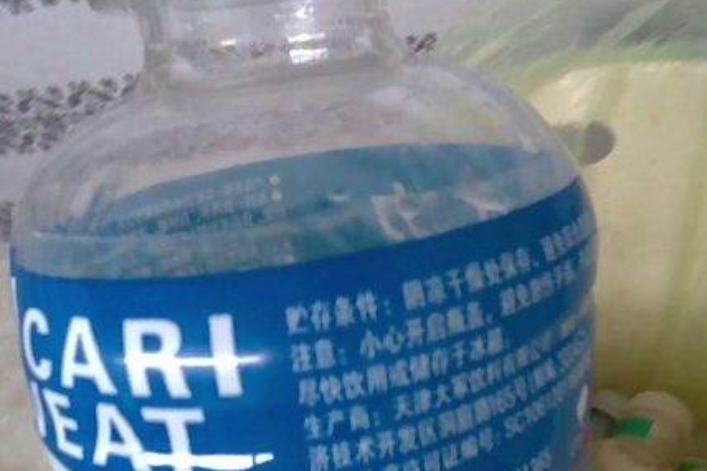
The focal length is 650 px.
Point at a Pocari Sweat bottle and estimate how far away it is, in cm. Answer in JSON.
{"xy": [303, 266], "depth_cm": 4.8}
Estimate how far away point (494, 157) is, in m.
0.061
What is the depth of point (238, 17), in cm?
6.0
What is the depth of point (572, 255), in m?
0.062
